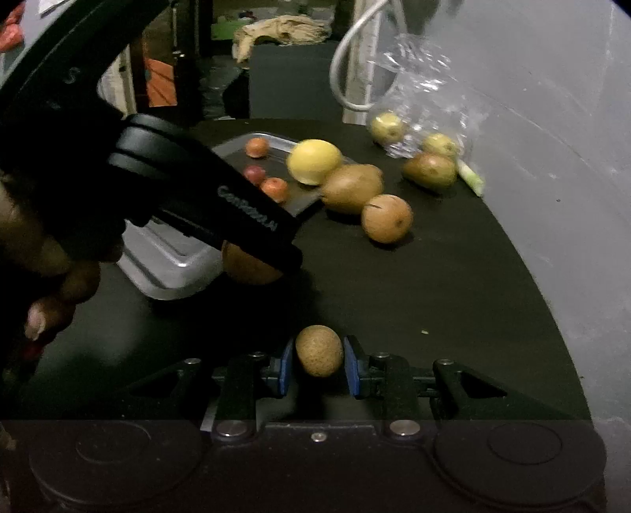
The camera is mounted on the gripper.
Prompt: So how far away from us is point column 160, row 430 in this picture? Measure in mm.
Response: 49 mm.

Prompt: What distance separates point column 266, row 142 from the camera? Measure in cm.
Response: 38.8 cm.

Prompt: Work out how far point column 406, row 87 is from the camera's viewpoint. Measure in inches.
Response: 15.0 in.

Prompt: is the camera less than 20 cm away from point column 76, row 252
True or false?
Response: True.

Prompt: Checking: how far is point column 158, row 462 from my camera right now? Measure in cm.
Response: 4.0 cm.

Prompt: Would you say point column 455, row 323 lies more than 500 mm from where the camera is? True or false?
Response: False.

